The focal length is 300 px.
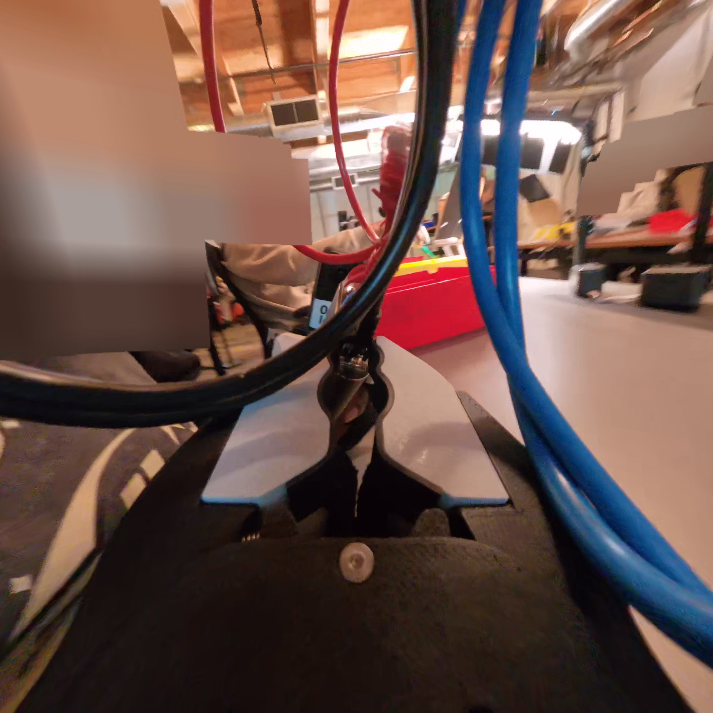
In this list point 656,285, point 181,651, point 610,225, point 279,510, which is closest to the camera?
point 181,651

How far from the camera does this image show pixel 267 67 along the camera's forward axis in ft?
13.350

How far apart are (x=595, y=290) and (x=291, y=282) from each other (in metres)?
0.860

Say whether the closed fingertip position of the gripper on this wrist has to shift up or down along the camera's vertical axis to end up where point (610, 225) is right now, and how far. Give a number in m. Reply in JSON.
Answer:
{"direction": "up", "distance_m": 0.960}

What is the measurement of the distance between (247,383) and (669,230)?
252.9 cm

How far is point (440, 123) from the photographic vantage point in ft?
0.236

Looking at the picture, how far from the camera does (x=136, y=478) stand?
0.188m

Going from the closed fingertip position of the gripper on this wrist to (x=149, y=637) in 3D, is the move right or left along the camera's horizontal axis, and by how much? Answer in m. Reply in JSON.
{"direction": "left", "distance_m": 0.029}

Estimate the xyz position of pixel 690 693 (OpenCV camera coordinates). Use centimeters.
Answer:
(12.5, 12.5, 11.1)

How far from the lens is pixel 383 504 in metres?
0.200

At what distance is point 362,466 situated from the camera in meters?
0.254

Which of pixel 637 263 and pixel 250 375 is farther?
pixel 637 263

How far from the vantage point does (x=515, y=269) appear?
7.9 cm

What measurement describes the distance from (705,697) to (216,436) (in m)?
0.198

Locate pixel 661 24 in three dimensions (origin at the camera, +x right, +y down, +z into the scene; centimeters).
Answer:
(346.0, -377.2, 339.7)

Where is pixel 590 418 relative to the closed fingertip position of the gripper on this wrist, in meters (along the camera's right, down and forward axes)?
(0.210, 0.064, 0.123)

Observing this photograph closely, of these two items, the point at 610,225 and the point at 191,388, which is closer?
the point at 191,388

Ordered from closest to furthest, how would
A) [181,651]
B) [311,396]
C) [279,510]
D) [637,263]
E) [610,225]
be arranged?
[181,651], [279,510], [311,396], [637,263], [610,225]

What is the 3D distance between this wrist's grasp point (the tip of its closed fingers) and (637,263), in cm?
241.3

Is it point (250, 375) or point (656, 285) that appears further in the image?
point (656, 285)

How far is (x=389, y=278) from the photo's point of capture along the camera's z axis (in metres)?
0.087

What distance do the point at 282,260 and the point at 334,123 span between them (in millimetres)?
783

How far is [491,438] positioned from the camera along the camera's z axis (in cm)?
7.8

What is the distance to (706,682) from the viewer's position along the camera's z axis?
113mm

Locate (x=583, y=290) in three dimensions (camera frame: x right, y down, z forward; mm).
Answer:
(488, -141, 641)

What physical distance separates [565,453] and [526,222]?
3.561 meters

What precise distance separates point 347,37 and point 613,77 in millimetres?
3911
